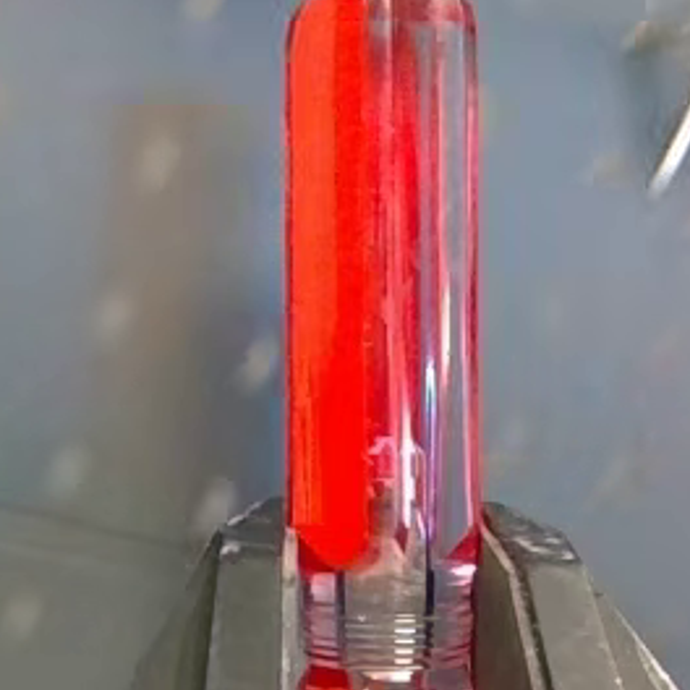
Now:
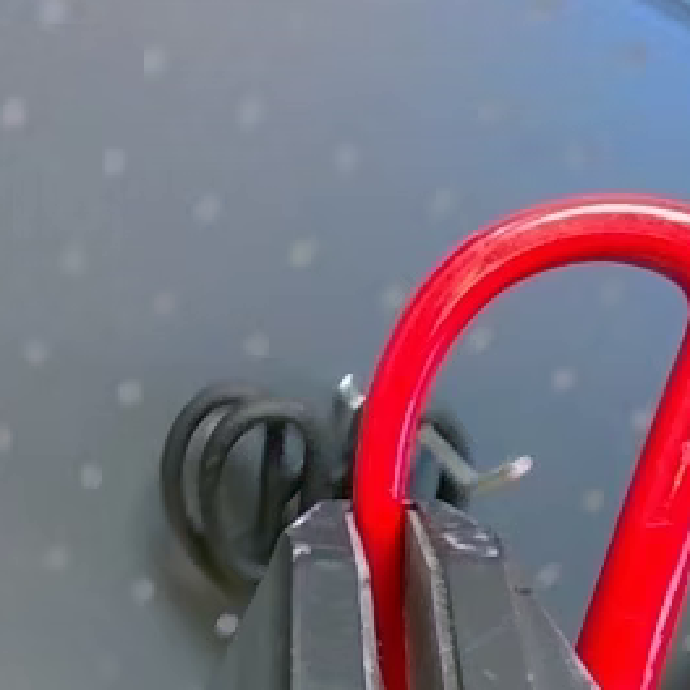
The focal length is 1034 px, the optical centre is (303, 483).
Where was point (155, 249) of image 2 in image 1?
out of view
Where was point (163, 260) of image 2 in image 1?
out of view
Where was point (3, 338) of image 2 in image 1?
out of view
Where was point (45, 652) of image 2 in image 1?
out of view
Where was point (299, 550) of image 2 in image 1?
on the gripper
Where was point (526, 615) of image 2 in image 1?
on the gripper
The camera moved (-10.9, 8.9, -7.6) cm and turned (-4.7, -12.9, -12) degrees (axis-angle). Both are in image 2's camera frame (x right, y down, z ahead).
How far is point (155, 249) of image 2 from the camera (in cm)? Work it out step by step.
Same point in image 1: out of view, so can't triangulate
Estimated depth ~ 24.4 cm
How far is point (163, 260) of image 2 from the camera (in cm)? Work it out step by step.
Same point in image 1: out of view, so can't triangulate
Estimated depth ~ 24.4 cm
